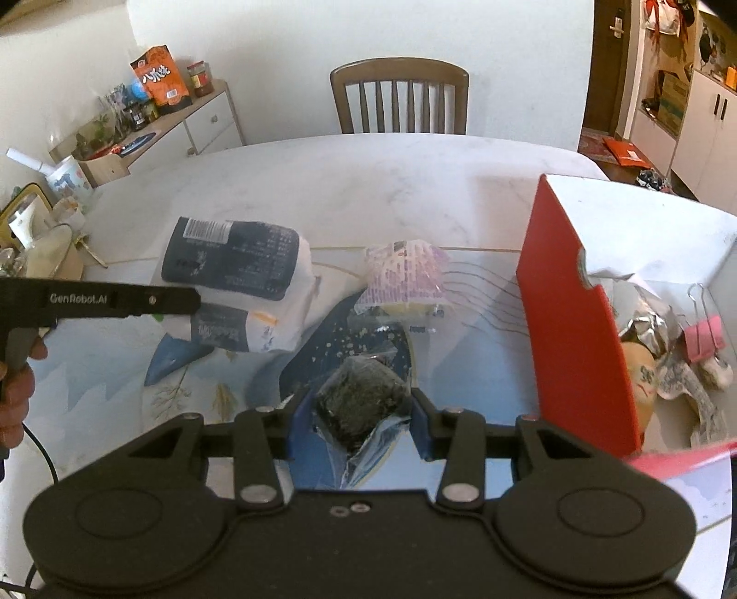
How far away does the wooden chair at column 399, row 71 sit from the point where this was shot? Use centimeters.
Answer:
Estimated at 88.3 cm.
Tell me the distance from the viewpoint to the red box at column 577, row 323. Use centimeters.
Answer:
The camera is 17.1 cm from the red box at column 577, row 323.
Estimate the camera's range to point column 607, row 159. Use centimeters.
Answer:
Somewhere near 183.6 cm.
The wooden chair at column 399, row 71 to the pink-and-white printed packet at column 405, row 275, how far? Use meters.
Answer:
approx 0.974 m
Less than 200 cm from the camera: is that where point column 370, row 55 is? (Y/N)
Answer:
Y.
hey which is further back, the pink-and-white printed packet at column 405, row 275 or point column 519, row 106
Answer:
Point column 519, row 106.
